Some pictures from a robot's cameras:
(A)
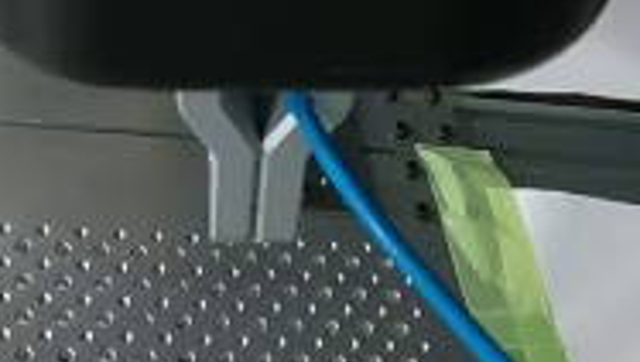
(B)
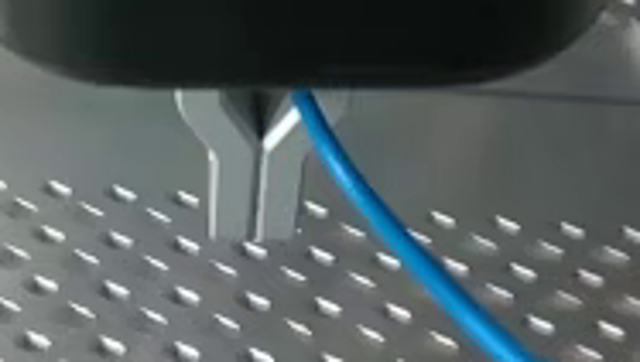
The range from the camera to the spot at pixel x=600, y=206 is 35.0 cm.
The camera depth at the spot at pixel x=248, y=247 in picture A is 55.8 cm.
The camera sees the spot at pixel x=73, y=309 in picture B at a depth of 28.1 cm.
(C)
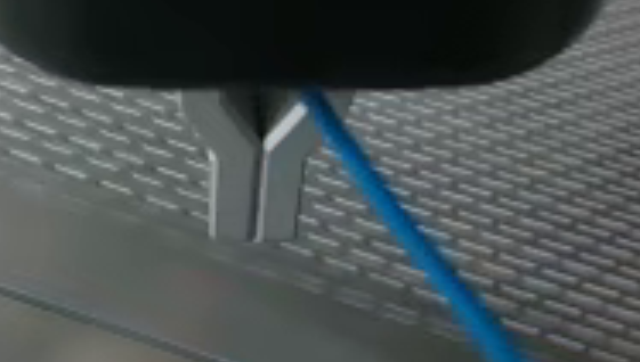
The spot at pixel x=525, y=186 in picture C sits 52.4 cm from the camera.
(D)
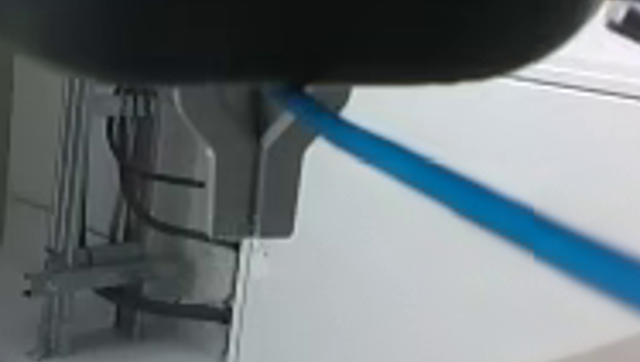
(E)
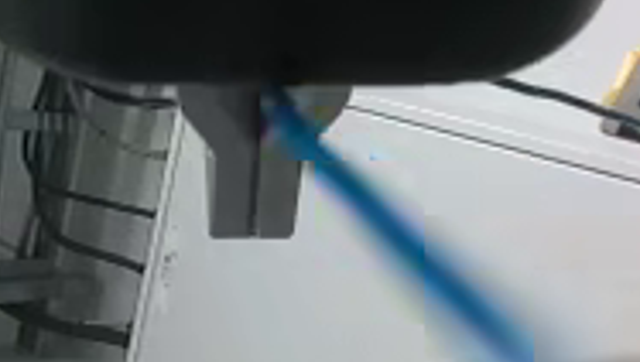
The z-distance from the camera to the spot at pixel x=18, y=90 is 192.4 cm.
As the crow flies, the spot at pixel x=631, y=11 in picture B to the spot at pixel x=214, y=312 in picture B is 24.6 cm.
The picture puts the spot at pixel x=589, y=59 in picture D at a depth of 140.3 cm.
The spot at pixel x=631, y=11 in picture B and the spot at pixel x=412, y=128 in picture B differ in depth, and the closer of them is the spot at pixel x=412, y=128 in picture B.
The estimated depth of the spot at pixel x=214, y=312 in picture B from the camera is 28.7 cm.
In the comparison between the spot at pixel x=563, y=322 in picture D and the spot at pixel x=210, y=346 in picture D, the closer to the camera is the spot at pixel x=563, y=322 in picture D.
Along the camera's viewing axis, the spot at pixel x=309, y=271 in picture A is 56.4 cm out.
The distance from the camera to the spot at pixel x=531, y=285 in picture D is 140.6 cm.
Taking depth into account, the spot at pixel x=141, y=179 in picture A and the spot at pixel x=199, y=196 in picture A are 3.4 cm apart.
